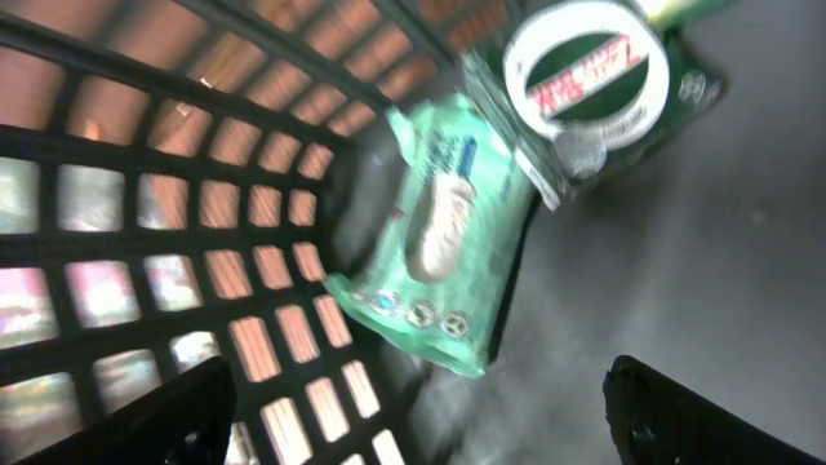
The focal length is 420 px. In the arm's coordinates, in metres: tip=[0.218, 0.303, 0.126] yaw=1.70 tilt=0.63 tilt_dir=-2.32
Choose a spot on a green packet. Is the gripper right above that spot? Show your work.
Green packet: at (422, 296)
Spot straight below the gripper: (501, 317)
Gap right in the picture ≈ -0.025 m
Gap up in the picture ≈ 0.010 m
Picture right, in the arm's axes = (cos(yaw), sin(yaw)) = (cos(1.70), sin(1.70)) = (-0.129, 0.992)
Picture up, in the arm's axes = (-sin(yaw), cos(yaw)) = (-0.992, -0.129)
Move = gap right × picture right + gap up × picture up = -0.025 × (-0.129, 0.992) + 0.010 × (-0.992, -0.129) = (-0.007, -0.026) m
Goal = tip + move = (0.218, 0.303) + (-0.007, -0.026) = (0.211, 0.277) m
Length of the move = √((-0.007)² + (-0.026)²) = 0.027 m
Lined up (within 0.02 m)? 0.027 ≥ 0.02, so no
